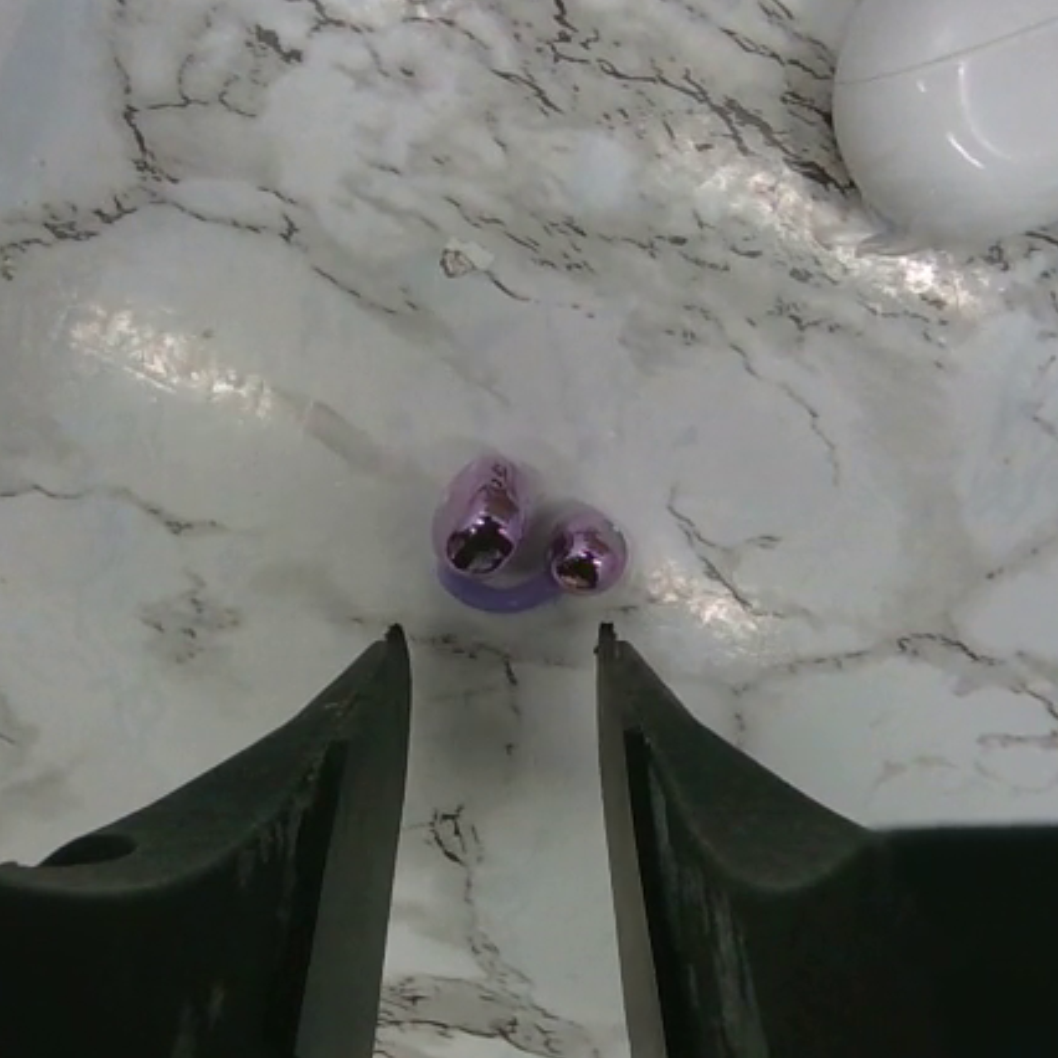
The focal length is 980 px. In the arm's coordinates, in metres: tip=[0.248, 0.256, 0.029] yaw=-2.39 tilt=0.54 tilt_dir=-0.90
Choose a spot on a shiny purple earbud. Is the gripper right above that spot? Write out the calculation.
Shiny purple earbud: pixel (480, 522)
Where the gripper would land: (499, 621)
Offset right in the image: about -0.002 m
Offset up in the image: about 0.021 m
Image right, in the arm's axes = (cos(yaw), sin(yaw)) = (cos(-2.39), sin(-2.39)) = (-0.731, -0.683)
Image up, in the arm's axes = (-sin(yaw), cos(yaw)) = (0.683, -0.731)
Move = offset right * image right + offset up * image up = -0.002 * (-0.731, -0.683) + 0.021 * (0.683, -0.731) = (0.016, -0.014) m
Target = tip + move = (0.248, 0.256) + (0.016, -0.014) = (0.264, 0.242) m
Length of the move = sqrt(0.016^2 + (-0.014)^2) = 0.021 m
Lined up (within 0.02 m)? 0.021 >= 0.02, so no
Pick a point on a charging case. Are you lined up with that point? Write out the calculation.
Charging case: pixel (1034, 80)
Where the gripper would land: (499, 621)
Offset right in the image: about 0.065 m
Offset up in the image: about 0.080 m
Image right, in the arm's axes = (cos(yaw), sin(yaw)) = (cos(-2.39), sin(-2.39)) = (-0.731, -0.683)
Image up, in the arm's axes = (-sin(yaw), cos(yaw)) = (0.683, -0.731)
Move = offset right * image right + offset up * image up = 0.065 * (-0.731, -0.683) + 0.080 * (0.683, -0.731) = (0.007, -0.103) m
Target = tip + move = (0.248, 0.256) + (0.007, -0.103) = (0.255, 0.153) m
Length of the move = sqrt(0.007^2 + (-0.103)^2) = 0.103 m
Lined up (within 0.02 m)? 0.103 >= 0.02, so no
